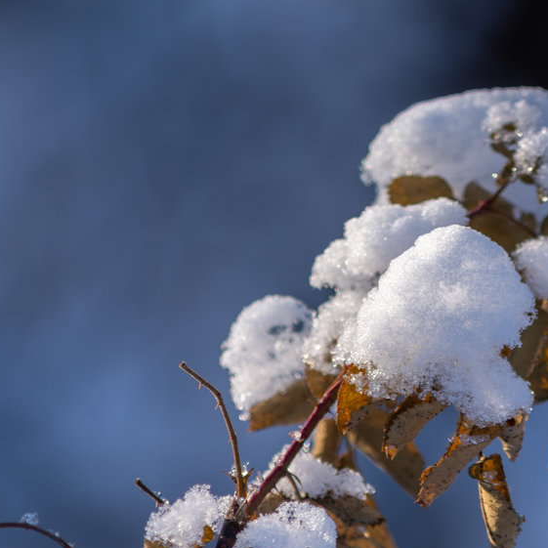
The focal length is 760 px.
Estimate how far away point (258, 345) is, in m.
0.19
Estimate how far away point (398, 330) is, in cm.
13.3
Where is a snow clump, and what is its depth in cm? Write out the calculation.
Location: (443, 327)
Edges: (442, 400), (450, 227)
Size in the image = √((450 - 442)² + (400 - 227)²) = 173 px
Physical size ≈ 3.1 cm
Distance = focal length · physical size / size in the image = 760 · 3.1 / 173 = 13.6 cm
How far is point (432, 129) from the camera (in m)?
0.21
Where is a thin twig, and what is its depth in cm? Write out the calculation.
Location: (227, 426)
Edges: (184, 362), (244, 496)
Size in the image = √((244 - 184)² + (496 - 362)²) = 147 px
Physical size ≈ 2.8 cm
Distance = focal length · physical size / size in the image = 760 · 2.8 / 147 = 14.5 cm
